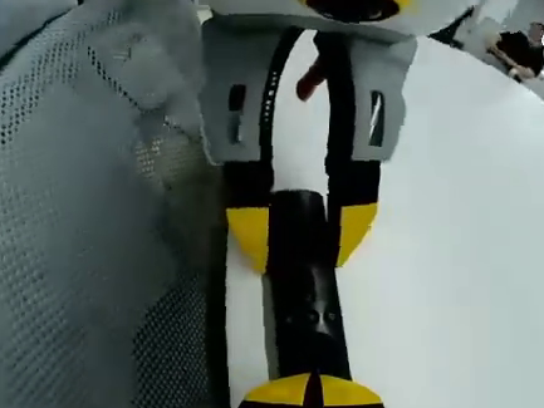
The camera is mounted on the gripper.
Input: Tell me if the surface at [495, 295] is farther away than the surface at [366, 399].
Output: yes
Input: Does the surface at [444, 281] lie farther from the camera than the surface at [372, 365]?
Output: yes
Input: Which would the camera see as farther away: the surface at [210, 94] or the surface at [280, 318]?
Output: surface at [280, 318]
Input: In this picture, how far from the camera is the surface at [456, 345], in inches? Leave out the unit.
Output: 5.0
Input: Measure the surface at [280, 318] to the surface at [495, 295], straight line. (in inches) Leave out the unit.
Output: 6.9
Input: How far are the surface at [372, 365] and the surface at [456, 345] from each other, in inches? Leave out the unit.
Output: 2.6
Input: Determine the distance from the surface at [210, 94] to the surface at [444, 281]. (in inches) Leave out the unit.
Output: 7.4
